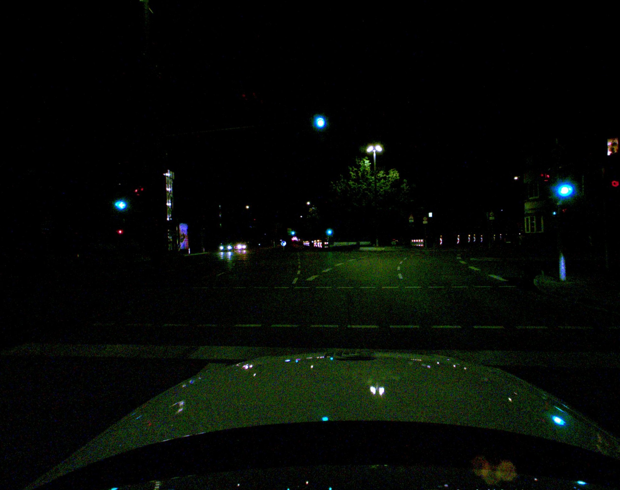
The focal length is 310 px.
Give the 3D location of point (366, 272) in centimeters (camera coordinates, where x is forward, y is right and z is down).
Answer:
(1336, 258, 119)

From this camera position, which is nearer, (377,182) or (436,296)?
(436,296)

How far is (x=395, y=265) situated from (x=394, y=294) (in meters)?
7.83

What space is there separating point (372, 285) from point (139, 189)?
65.5m

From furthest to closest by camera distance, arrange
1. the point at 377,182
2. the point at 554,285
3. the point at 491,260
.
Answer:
the point at 377,182 > the point at 491,260 > the point at 554,285

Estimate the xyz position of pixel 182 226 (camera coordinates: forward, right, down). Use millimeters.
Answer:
(42813, -16542, -2504)

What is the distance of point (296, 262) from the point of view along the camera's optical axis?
20.4 metres

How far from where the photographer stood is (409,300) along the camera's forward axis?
7.15 m

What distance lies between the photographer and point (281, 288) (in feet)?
31.9

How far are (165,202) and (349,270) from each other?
66.6 meters

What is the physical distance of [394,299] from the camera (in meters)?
7.40

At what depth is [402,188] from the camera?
4128cm

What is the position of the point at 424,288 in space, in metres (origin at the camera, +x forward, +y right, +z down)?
(8.73, 3.42, 1.27)

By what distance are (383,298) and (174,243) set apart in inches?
1441

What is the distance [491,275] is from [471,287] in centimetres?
289

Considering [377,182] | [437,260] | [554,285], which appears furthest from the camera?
[377,182]

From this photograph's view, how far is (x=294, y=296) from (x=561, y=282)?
782cm

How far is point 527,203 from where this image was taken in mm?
26955

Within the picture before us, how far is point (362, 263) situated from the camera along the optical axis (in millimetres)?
17868

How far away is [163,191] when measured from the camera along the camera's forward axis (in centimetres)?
6998

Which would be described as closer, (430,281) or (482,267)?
(430,281)

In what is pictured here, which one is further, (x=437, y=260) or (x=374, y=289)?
(x=437, y=260)

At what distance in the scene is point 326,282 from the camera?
35.0 ft
